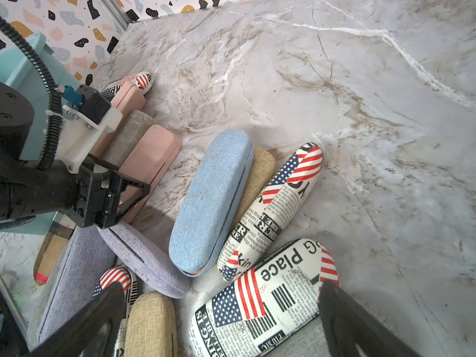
Operator: From the wrist cam's point of view, where is the flag-printed newsprint case at x=266, y=304 relative to the gripper's aim, horizontally and vertically in inches?
Robot: 1.6 to the right, 3.7 down
Operator: How much more forward travel do the fingers need to be level with the light blue case at x=199, y=236 in inches? Number only.
Robot: 3.5
Operator: What is the distance between the camera and the flag-printed newsprint case at x=266, y=304 in inches? Number only.
Robot: 7.3
Operator: aim check on the light blue case at x=199, y=236, tolerance 1.7 in
True or false?
Robot: False.
